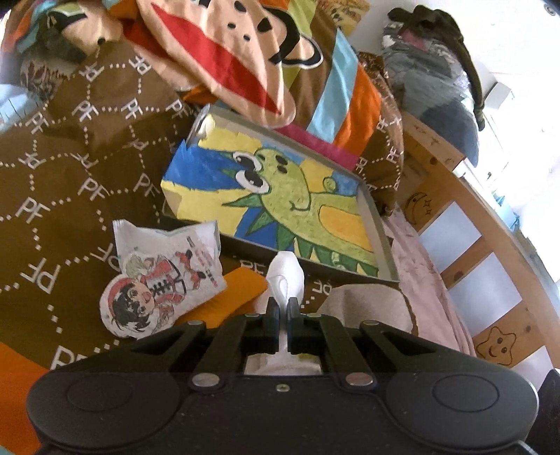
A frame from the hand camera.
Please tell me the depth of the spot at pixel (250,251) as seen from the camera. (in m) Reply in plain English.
Seen from the camera, the spot at pixel (250,251) lies at a depth of 0.283 m.
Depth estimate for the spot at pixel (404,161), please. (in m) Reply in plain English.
Along the camera's viewing axis, the spot at pixel (404,161) is 0.793 m out.
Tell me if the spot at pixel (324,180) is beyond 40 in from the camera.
no
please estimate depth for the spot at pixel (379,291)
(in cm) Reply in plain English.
The spot at pixel (379,291) is at a depth of 21.2 cm.
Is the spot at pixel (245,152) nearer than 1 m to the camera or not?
yes
